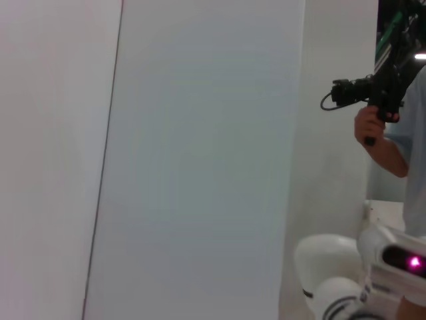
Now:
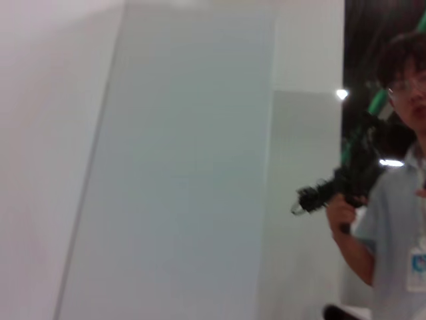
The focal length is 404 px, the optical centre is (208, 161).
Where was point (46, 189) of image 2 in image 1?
[75, 95]
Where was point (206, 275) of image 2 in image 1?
[239, 175]
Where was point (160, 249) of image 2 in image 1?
[193, 152]
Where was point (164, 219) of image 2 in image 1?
[194, 122]
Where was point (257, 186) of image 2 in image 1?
[290, 84]
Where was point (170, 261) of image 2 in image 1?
[203, 164]
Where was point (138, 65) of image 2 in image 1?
out of view
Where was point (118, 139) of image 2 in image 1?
[142, 41]
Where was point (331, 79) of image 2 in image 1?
out of view
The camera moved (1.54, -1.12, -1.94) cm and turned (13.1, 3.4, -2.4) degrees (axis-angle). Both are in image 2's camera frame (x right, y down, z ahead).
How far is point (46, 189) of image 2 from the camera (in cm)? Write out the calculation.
Same point in image 1: (75, 95)
Lens distortion: small
With the camera's turn undone = (75, 95) rotated by (-13.1, -3.4, 2.4) degrees = (51, 182)
Shift in y = 182 − 189 = -7 px, too small to triangulate
Depth ≈ 72.6 cm
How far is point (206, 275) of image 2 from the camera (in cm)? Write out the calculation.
Same point in image 1: (239, 175)
Lens distortion: small
With the camera's turn undone = (239, 175) rotated by (-13.1, -3.4, 2.4) degrees = (213, 271)
Shift in x = 213 − 206 = 7 px, too small to triangulate
Depth ≈ 82.0 cm
